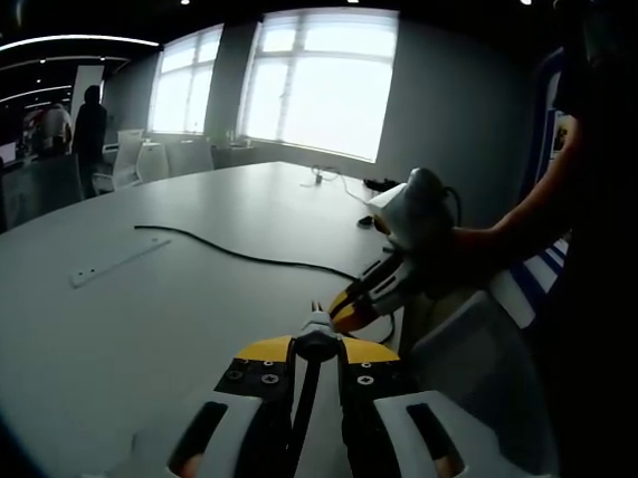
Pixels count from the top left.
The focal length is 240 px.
Looking through the camera, point (x=213, y=124) is about two hundred eighty-seven centimetres away.
The distance of point (x=346, y=245) from point (x=256, y=233) is about twenty-seven centimetres.
The camera's distance to point (x=411, y=147) comes out to two hundred three centimetres.
For point (x=256, y=233) versus point (x=135, y=183), the deeper object is point (x=135, y=183).
The depth of point (x=206, y=164) is one hundred eighty centimetres.
